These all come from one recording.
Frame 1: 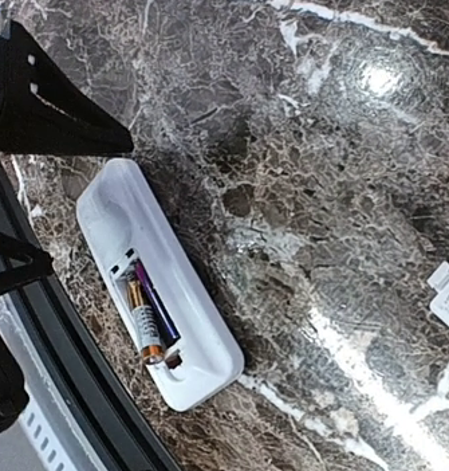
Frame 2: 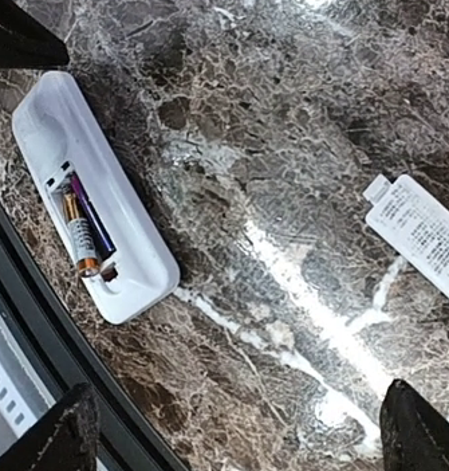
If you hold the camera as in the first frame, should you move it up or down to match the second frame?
down
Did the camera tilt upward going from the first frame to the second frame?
no
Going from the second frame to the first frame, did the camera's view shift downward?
no
